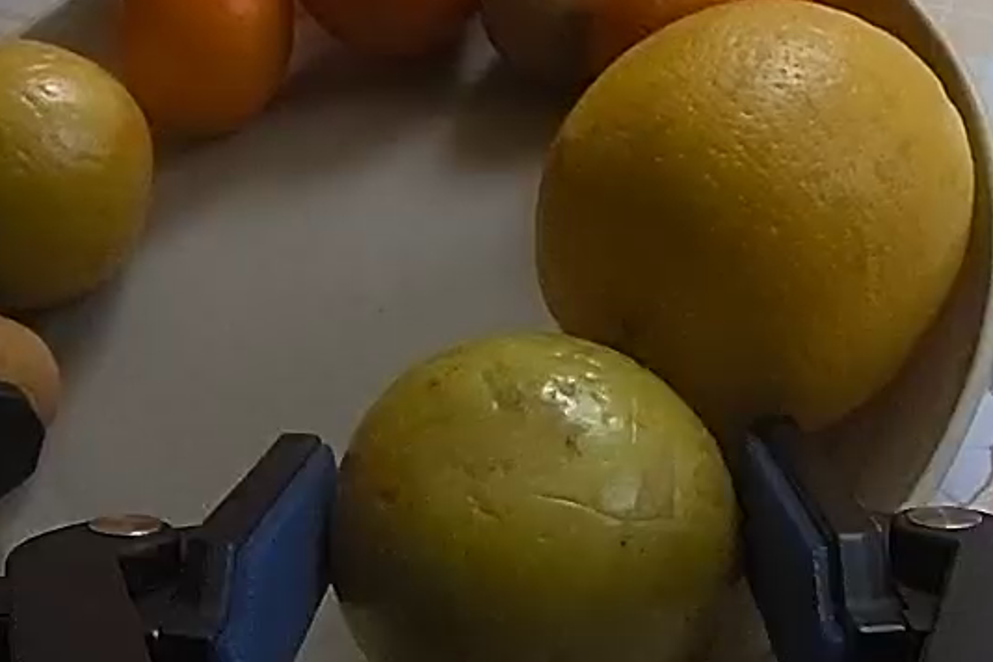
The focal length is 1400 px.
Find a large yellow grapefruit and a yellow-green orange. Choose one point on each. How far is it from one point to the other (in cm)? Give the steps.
Large yellow grapefruit: at (765, 205), depth ≈ 16.1 cm
Yellow-green orange: at (532, 530), depth ≈ 12.1 cm
Difference in the image plane ≈ 3.8 cm
Depth difference = 16.1 - 12.1 = 4.0 cm
Total distance = √(difference in the image plane² + depth difference²) = √(3.8² + 4.0²) = 5.5 cm
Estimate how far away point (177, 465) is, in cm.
20.9
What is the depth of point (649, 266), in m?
0.17
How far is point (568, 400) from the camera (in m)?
0.13
